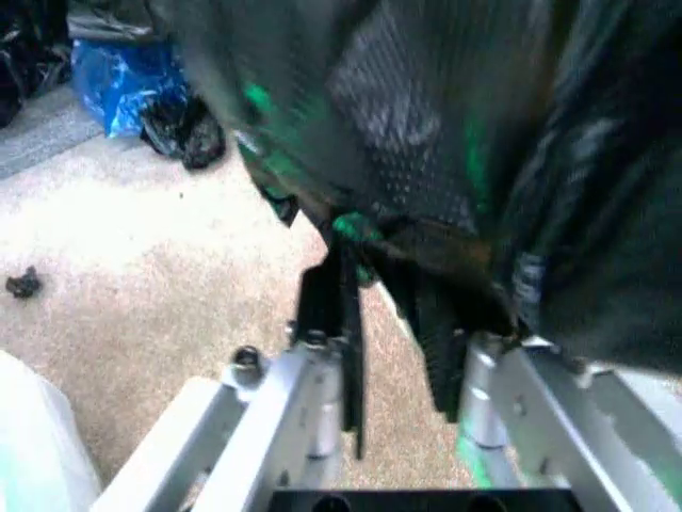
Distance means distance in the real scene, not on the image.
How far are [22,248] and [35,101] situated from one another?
0.328 m

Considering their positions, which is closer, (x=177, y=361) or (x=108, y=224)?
(x=177, y=361)

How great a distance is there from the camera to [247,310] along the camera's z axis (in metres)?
0.475

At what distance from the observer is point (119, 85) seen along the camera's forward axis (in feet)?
1.967

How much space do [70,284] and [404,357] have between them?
1.595 feet

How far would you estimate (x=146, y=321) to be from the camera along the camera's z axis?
46.8 centimetres

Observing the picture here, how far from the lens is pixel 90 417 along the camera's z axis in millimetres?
408

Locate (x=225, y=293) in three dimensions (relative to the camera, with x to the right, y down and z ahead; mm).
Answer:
(-159, 38, 488)

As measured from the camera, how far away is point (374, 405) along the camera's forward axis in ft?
1.366

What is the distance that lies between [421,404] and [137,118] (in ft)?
1.987

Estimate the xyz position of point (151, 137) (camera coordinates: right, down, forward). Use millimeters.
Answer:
(-339, -166, 625)

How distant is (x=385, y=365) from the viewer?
445mm

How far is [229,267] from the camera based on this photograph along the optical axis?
1.675 ft

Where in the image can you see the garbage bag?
(448,140)

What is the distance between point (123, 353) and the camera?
17.56 inches

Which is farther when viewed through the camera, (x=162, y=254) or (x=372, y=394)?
(x=162, y=254)

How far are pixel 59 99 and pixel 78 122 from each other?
9.6 cm
